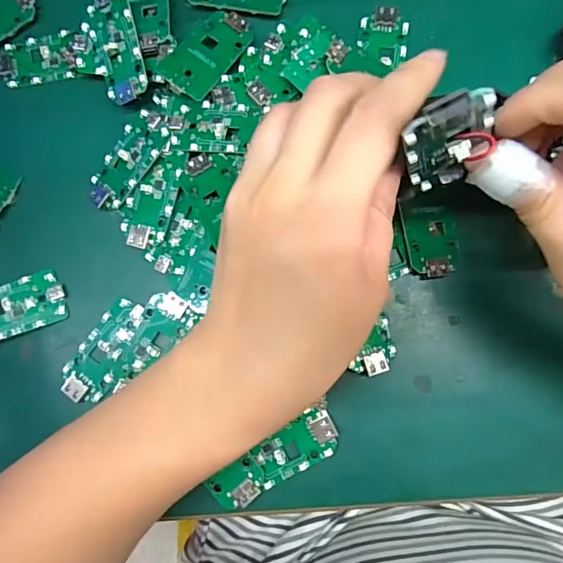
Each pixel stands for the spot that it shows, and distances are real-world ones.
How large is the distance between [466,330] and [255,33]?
0.216 m

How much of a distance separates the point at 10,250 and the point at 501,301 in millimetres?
292

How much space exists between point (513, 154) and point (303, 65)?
14.8 cm

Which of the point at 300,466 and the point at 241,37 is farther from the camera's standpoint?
the point at 241,37

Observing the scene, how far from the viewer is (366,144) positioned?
15.0 cm

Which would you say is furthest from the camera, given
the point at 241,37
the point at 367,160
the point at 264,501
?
the point at 241,37

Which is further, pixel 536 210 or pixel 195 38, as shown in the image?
pixel 195 38

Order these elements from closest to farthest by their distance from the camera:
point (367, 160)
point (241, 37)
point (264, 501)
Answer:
point (367, 160), point (264, 501), point (241, 37)

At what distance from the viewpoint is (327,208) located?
14.8 centimetres

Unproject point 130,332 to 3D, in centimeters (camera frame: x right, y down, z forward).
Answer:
(-8.7, 2.9, 27.2)

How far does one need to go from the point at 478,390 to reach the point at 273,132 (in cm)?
18.4

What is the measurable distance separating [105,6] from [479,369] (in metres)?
0.301

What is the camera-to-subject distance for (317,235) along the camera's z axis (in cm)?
14.8

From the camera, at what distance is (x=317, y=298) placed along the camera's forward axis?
15.1 centimetres

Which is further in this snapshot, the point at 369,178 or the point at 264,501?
the point at 264,501

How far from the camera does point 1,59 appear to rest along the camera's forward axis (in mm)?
300

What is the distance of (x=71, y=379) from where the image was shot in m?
0.273

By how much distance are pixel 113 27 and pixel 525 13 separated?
24.1 cm

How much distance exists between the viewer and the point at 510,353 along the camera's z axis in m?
0.260

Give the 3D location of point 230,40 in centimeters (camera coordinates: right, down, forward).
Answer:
(-3.1, -14.6, 28.3)

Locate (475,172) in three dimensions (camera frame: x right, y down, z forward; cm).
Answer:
(7.2, -4.1, 17.5)

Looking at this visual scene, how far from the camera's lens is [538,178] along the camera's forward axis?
0.543 feet

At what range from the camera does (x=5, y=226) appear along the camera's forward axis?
0.291m
